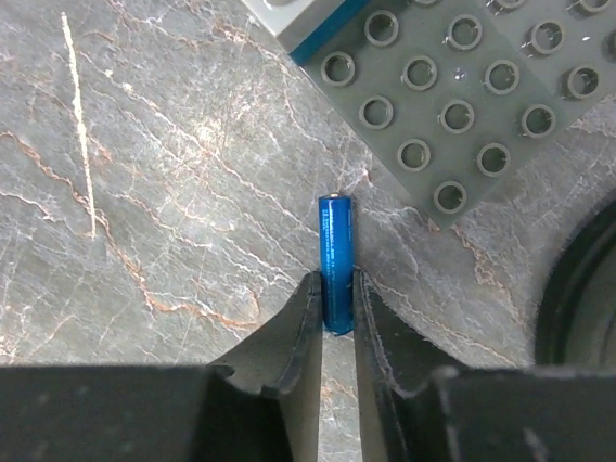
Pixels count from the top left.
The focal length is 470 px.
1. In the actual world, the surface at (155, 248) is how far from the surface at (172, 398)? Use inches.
around 5.2in
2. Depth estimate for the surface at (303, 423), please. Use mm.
around 68mm
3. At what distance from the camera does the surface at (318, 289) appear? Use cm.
around 12.6cm
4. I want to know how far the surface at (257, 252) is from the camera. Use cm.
around 15.4cm
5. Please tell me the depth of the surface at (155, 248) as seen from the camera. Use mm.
around 158mm
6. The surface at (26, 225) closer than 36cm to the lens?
yes
